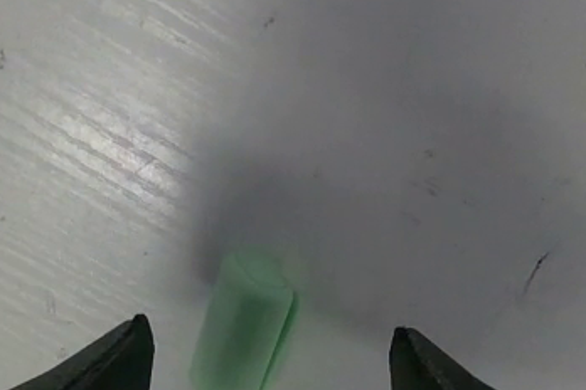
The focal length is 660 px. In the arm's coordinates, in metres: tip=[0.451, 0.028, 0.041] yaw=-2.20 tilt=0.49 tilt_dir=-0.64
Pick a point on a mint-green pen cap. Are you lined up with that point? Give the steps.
Mint-green pen cap: pixel (253, 303)
Going straight down, the gripper lands at: (275, 296)
Error right in the image ~ -0.005 m
Error up in the image ~ -0.003 m
Image right, in the arm's axes = (cos(yaw), sin(yaw)) = (cos(-2.20), sin(-2.20)) = (-0.589, -0.808)
Image up, in the arm's axes = (-sin(yaw), cos(yaw)) = (0.808, -0.589)
Move = error right * image right + error up * image up = -0.005 * (-0.589, -0.808) + (-0.003) * (0.808, -0.589) = (0.001, 0.006) m
New position = tip + move = (0.451, 0.028) + (0.001, 0.006) = (0.452, 0.034) m
Length of the move = sqrt(0.001**2 + 0.006**2) = 0.006 m
Lined up (within 0.02 m)? 0.006 < 0.02, so yes
